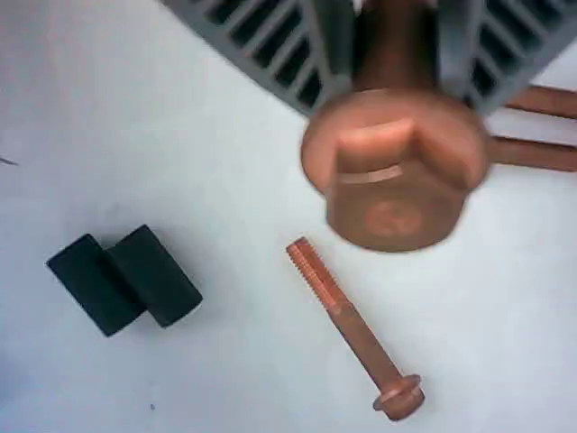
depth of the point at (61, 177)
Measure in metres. 0.31 metres
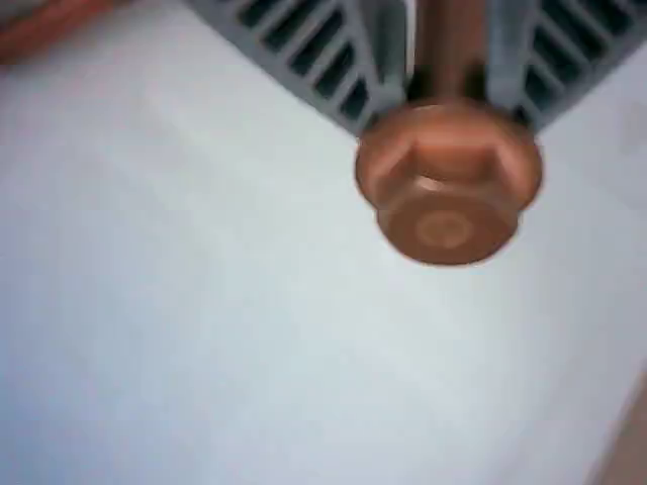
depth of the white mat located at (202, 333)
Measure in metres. 0.26 metres
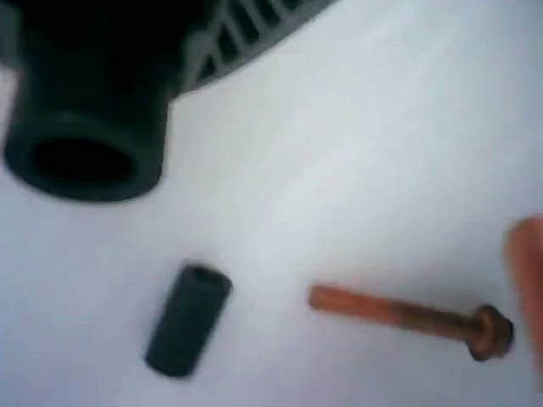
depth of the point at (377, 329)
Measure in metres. 0.23 metres
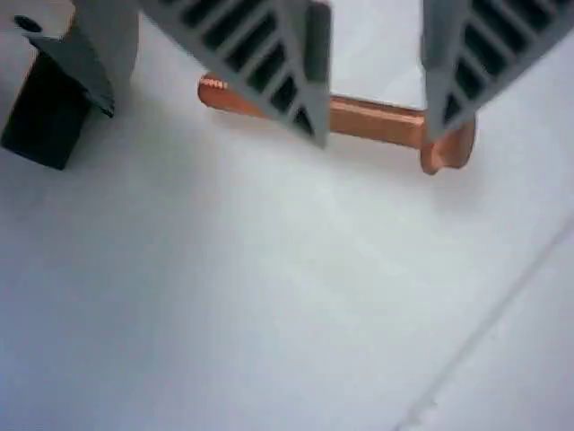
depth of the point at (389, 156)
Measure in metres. 0.21 metres
